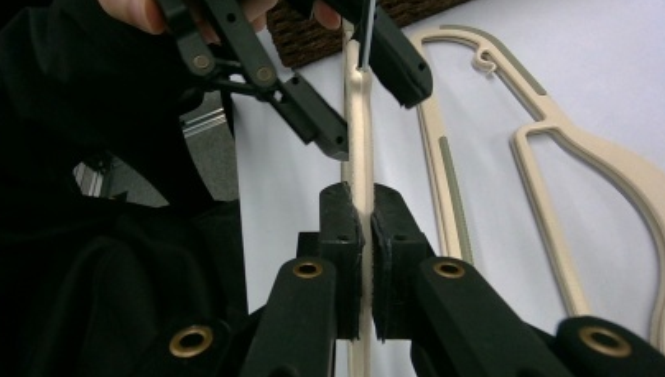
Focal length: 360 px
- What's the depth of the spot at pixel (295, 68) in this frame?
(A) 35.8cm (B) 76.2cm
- A
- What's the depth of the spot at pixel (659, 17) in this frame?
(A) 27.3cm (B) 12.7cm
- A
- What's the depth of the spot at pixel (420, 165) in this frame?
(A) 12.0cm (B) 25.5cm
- B
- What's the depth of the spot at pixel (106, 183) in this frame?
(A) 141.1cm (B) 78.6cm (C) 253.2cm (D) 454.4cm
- A
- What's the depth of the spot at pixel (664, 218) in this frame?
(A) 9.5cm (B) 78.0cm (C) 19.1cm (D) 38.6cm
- C
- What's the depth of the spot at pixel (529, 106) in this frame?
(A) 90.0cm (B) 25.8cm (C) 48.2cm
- B
